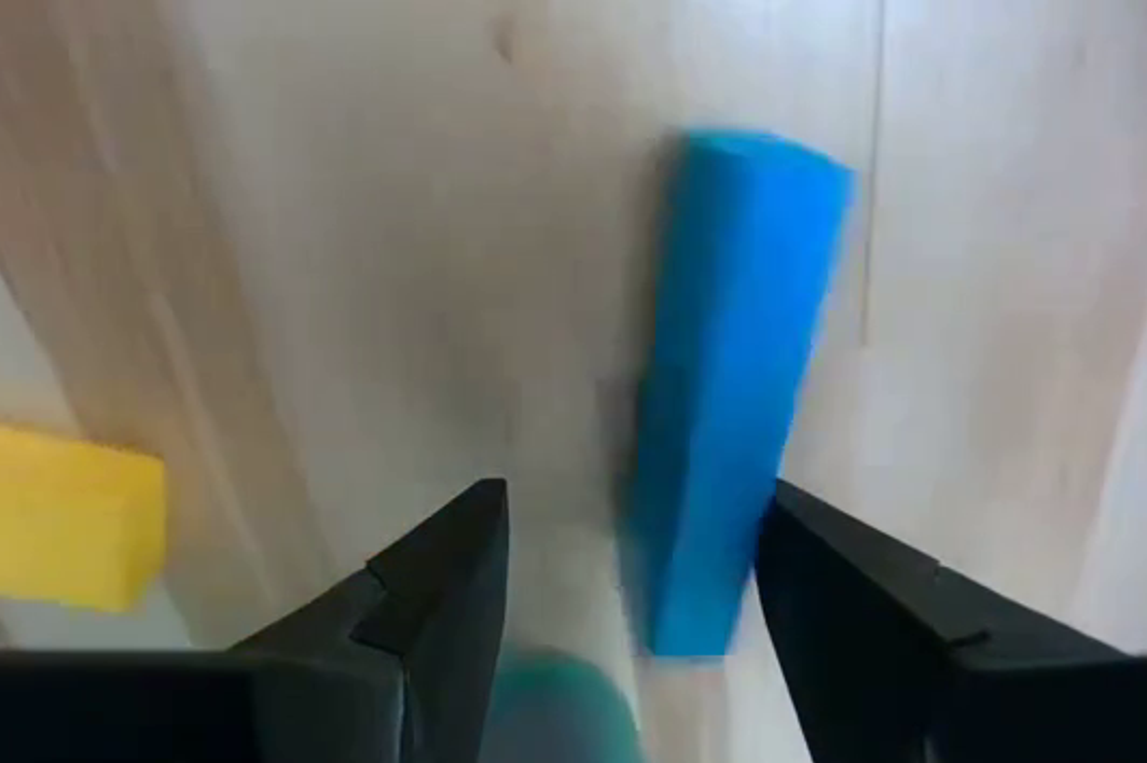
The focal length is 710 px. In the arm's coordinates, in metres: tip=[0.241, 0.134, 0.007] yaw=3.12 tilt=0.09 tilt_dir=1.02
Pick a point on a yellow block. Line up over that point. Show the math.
Yellow block: pixel (7, 514)
Spot straight below the gripper: (627, 477)
Error right in the picture: about -0.101 m
Error up in the picture: about -0.003 m
Picture right, in the arm's axes = (cos(yaw), sin(yaw)) = (cos(3.12), sin(3.12)) = (-1.000, 0.022)
Picture up, in the arm's axes = (-sin(yaw), cos(yaw)) = (-0.022, -1.000)
Move = error right * picture right + error up * picture up = -0.101 * (-1.000, 0.022) + (-0.003) * (-0.022, -1.000) = (0.101, 0.001) m
New position = tip + move = (0.241, 0.134) + (0.101, 0.001) = (0.342, 0.135) m
Length of the move = sqrt(0.101^2 + 0.001^2) = 0.101 m
Lined up to begin with (within 0.02 m)? 0.101 >= 0.02, so no
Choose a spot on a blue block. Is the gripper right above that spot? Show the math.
Blue block: pixel (759, 192)
Spot straight below the gripper: (627, 477)
Error right in the picture: about 0.014 m
Error up in the picture: about 0.049 m
Picture right, in the arm's axes = (cos(yaw), sin(yaw)) = (cos(3.12), sin(3.12)) = (-1.000, 0.022)
Picture up, in the arm's axes = (-sin(yaw), cos(yaw)) = (-0.022, -1.000)
Move = error right * picture right + error up * picture up = 0.014 * (-1.000, 0.022) + 0.049 * (-0.022, -1.000) = (-0.015, -0.049) m
New position = tip + move = (0.241, 0.134) + (-0.015, -0.049) = (0.226, 0.085) m
Length of the move = sqrt((-0.015)^2 + (-0.049)^2) = 0.051 m
Lined up (within 0.02 m)? 0.051 >= 0.02, so no
